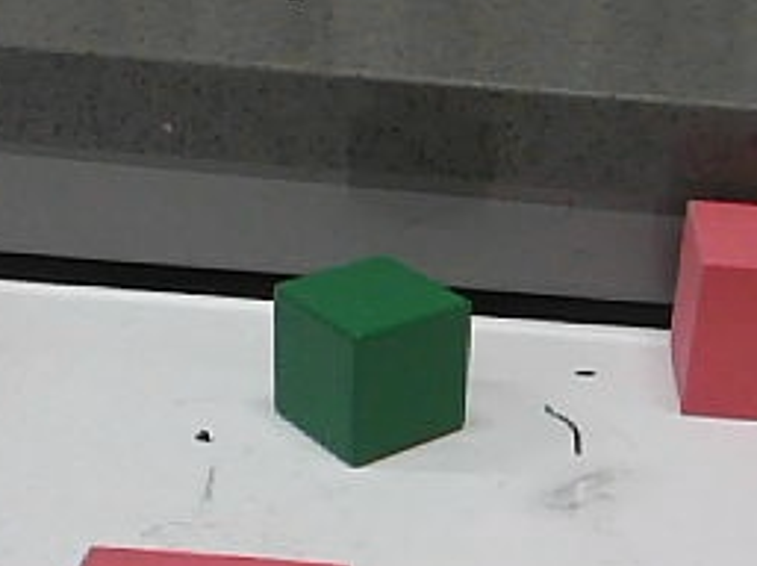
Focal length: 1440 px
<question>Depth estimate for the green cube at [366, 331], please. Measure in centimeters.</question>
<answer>45.6</answer>
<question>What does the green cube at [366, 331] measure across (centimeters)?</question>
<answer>6.4</answer>
